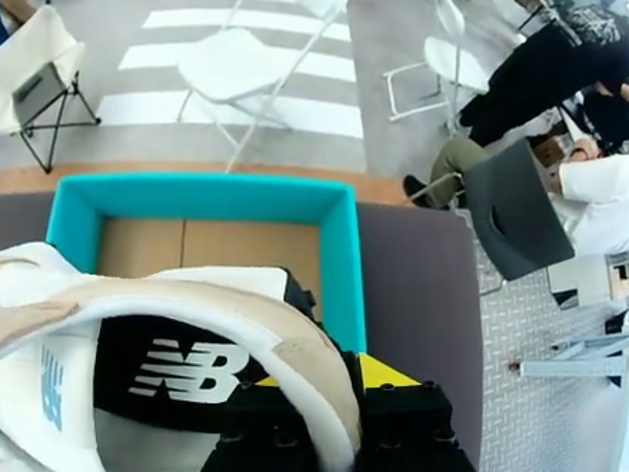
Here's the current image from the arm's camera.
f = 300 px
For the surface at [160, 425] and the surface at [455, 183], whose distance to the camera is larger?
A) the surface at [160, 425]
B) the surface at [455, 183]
B
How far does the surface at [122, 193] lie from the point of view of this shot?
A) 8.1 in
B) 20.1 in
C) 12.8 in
C
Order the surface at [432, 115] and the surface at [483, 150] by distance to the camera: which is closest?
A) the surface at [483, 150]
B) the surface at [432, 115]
A
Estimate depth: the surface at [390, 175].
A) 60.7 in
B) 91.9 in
A
